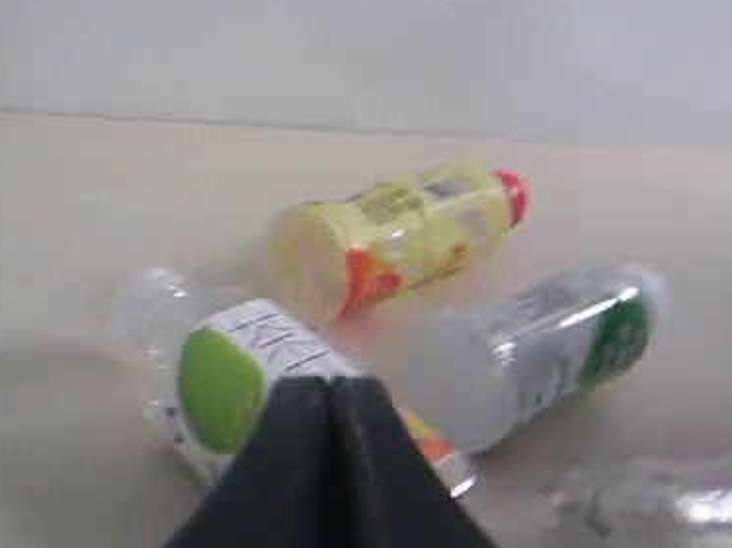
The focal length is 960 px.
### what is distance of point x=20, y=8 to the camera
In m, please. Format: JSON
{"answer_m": 0.603}

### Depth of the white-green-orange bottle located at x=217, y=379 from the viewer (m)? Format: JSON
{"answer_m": 0.374}

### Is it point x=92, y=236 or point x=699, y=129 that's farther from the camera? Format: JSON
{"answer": "point x=699, y=129"}

